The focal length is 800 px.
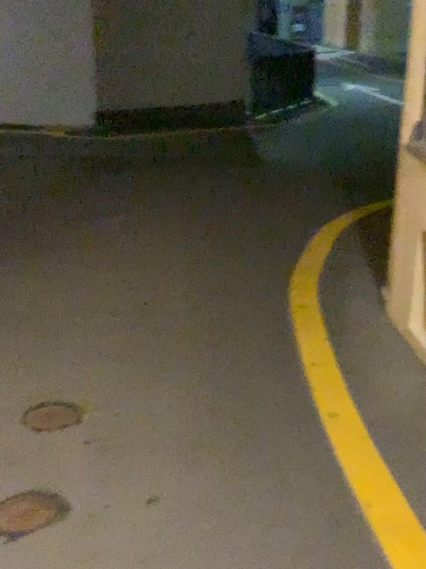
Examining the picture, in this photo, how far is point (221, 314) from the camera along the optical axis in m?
4.18

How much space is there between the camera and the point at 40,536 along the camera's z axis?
7.75 feet

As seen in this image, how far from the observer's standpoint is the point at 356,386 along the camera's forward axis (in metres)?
3.37

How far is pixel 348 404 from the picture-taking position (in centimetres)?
320

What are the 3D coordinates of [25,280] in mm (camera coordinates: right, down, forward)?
(-1092, -19, 4701)

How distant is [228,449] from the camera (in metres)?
2.87

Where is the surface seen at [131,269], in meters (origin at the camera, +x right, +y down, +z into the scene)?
(-0.50, -0.09, 4.89)

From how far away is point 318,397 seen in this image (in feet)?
10.7

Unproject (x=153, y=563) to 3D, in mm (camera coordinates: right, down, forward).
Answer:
(-171, 795, 2245)

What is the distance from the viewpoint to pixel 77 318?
13.6 ft

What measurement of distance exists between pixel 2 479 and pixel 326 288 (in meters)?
2.41

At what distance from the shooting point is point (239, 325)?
4028 millimetres

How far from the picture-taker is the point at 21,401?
3.24 meters
